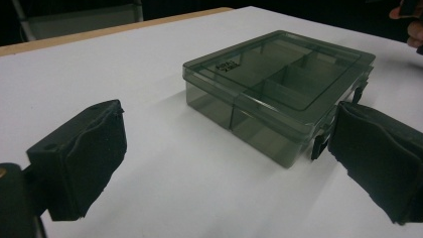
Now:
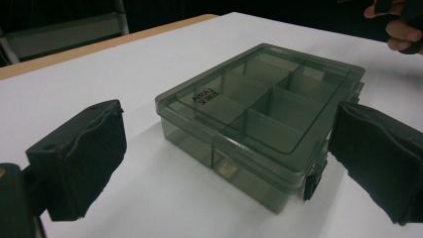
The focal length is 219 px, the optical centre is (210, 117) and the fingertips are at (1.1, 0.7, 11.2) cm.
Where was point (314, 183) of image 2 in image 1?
[322, 142]
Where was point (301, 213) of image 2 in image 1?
[308, 170]
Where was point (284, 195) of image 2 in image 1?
[296, 145]
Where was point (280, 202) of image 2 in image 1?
[292, 154]
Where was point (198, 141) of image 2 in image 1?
[220, 102]
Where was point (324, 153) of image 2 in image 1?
[332, 118]
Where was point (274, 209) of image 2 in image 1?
[284, 164]
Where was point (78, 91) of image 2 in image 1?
[104, 62]
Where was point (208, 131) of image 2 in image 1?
[231, 91]
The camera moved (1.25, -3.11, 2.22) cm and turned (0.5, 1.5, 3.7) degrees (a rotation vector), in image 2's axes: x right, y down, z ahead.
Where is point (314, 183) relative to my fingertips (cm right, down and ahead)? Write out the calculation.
Same point in image 1: (322, 142)
Lens distortion: small
With the camera's turn undone = (322, 142) rotated by (-0.5, -1.5, -3.7) degrees = (316, 137)
Shift in y = 137 - 183 = -46 px
Pixels from centre = 137 - 117 = 20 px
Depth = (focal length × move down - pixels from centre × move ahead) / shift = (219 × (-3.11) - 20 × 2.22) / (-46) = (-681.09 - 44.4) / (-46) = -725.49 / (-46) = 15.8 cm
Right of the camera = (x - centre x) × depth / focal length = (314 - 210) × 15.8 / 219 = 7.5 cm
Down from the camera = (y - centre y) × depth / focal length = (183 - 117) × 15.8 / 219 = 4.8 cm
Offset = (right, down, depth) - fingertips = (7.5, 4.8, 15.8) - (1.1, 0.7, 11.2) = (6.4, 4.1, 4.6) cm
Between the fingers? no
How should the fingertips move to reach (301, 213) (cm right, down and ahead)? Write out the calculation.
Same point in image 1: (308, 170)
Lens distortion: small
With the camera's turn undone = (308, 170) rotated by (-0.5, -1.5, -3.7) degrees = (305, 165)
Shift in y = 165 - 213 = -48 px
Pixels from centre = 165 - 117 = 48 px
Depth = (focal length × move down - pixels from centre × move ahead) / shift = (219 × (-3.11) - 48 × 2.22) / (-48) = (-681.09 - 106.56) / (-48) = -787.65 / (-48) = 16.4 cm
Right of the camera = (x - centre x) × depth / focal length = (301 - 210) × 16.4 / 219 = 6.8 cm
Down from the camera = (y - centre y) × depth / focal length = (213 - 117) × 16.4 / 219 = 7.2 cm
Offset = (right, down, depth) - fingertips = (6.8, 7.2, 16.4) - (1.1, 0.7, 11.2) = (5.7, 6.5, 5.2) cm
Between the fingers? no
